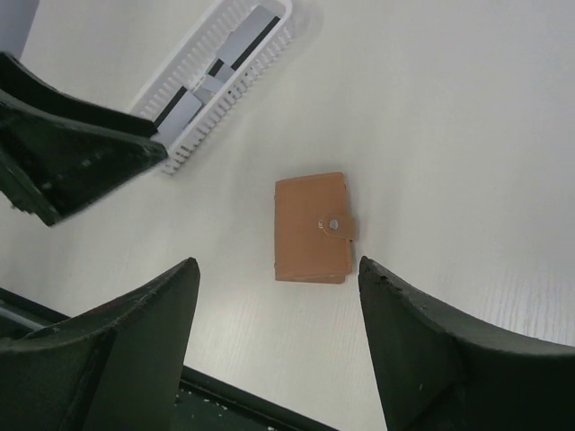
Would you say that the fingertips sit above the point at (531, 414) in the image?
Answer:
Yes.
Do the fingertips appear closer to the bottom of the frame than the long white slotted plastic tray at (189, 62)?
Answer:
Yes.
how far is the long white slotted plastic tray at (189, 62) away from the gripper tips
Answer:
It's 0.397 metres.
